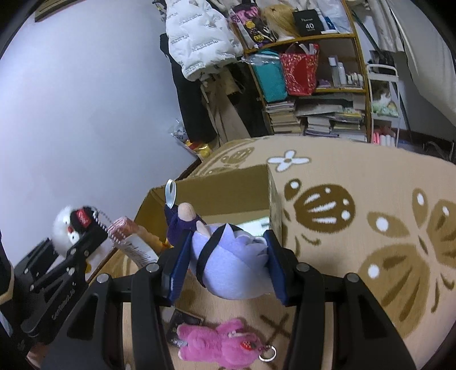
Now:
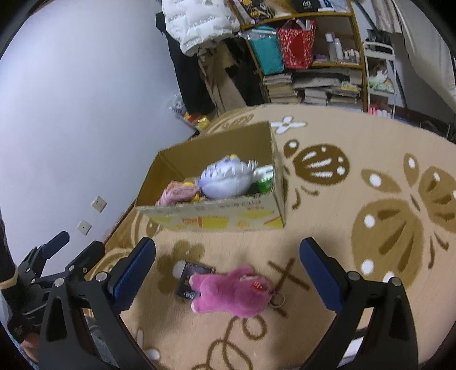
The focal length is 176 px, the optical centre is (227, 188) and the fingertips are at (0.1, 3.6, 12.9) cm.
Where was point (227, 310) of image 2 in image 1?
[214, 362]
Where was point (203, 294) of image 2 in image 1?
[190, 346]
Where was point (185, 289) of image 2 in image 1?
[173, 336]
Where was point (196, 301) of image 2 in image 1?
[183, 350]
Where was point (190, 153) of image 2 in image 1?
[183, 194]
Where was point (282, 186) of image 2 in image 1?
[280, 234]
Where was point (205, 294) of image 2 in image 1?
[192, 346]
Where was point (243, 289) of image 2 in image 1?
[231, 346]
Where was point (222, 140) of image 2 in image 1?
[216, 183]
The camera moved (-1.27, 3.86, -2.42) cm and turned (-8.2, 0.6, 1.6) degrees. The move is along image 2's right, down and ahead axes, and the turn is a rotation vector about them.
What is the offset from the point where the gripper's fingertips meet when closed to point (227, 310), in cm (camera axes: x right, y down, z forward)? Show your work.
In image 1: (214, 362)
Lens distortion: too large to triangulate
Estimated depth ≈ 20.1 cm
Right of the camera ≈ 0.0 cm
Down from the camera ≈ 16.9 cm
From the fingertips = (right, down, depth) - fingertips = (0.0, 16.9, 20.1) - (0.1, 3.6, 12.9) = (-0.1, 13.3, 7.2) cm
If I closed now, would that point be between the fingertips? no
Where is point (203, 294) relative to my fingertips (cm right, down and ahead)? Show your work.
In image 1: (190, 346)
Lens distortion: too large to triangulate
Estimated depth ≈ 20.5 cm
Right of the camera ≈ -3.2 cm
Down from the camera ≈ 14.3 cm
From the fingertips = (right, down, depth) - fingertips = (-3.2, 14.3, 20.5) - (0.1, 3.6, 12.9) = (-3.3, 10.7, 7.6) cm
If I closed now, would that point be between the fingertips? no
